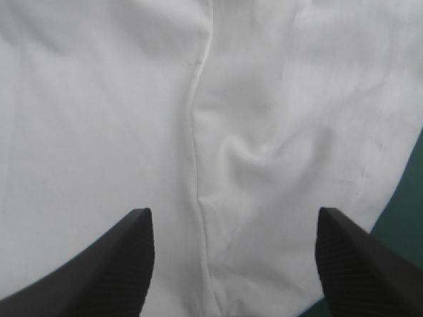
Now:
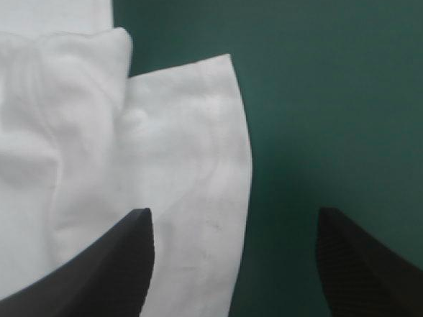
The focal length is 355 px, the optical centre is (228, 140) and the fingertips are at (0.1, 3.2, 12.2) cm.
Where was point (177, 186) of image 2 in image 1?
[332, 91]
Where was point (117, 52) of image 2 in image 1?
out of view
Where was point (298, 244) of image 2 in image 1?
out of view
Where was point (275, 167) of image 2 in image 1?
out of view
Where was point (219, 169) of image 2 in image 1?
[393, 82]
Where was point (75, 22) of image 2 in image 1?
out of view
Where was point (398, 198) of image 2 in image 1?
out of view
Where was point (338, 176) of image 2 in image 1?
out of view
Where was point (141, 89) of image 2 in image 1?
out of view
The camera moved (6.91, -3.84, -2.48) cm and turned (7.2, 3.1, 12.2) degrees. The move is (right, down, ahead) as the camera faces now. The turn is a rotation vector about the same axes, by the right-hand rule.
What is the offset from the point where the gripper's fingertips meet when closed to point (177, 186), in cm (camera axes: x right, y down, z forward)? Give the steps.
In image 1: (332, 91)
Lens distortion: small
Without the rotation = (332, 91) rotated by (-7.2, -3.1, -12.2) degrees = (303, 118)
Parallax in x = 303 - 177 = 126 px
Pixels from centre = 303 - 228 = 75 px
Depth = (focal length * move right - pixels from centre * move ahead) / parallax = (355 * 6.91 - 75 * (-2.48)) / 126 = (2453.05 - (-186)) / 126 = 2639.05 / 126 = 20.9 cm
Right of the camera = (x - centre x) * depth / focal length = (177 - 228) * 20.9 / 355 = -3.0 cm
Down from the camera = (y - centre y) * depth / focal length = (186 - 140) * 20.9 / 355 = 2.7 cm
Offset = (right, down, depth) - fingertips = (-3.0, 2.7, 20.9) - (0.1, 3.2, 12.2) = (-3.1, -0.5, 8.7) cm
Between the fingers? no
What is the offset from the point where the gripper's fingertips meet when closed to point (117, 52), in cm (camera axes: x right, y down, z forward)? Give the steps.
In image 1: out of view, so can't triangulate
Depth ≈ 21.8 cm
Right of the camera = (x - centre x) * depth / focal length = (117 - 228) * 21.8 / 355 = -6.8 cm
Down from the camera = (y - centre y) * depth / focal length = (52 - 140) * 21.8 / 355 = -5.4 cm
Offset = (right, down, depth) - fingertips = (-6.8, -5.4, 21.8) - (0.1, 3.2, 12.2) = (-6.9, -8.6, 9.6) cm
Between the fingers? no
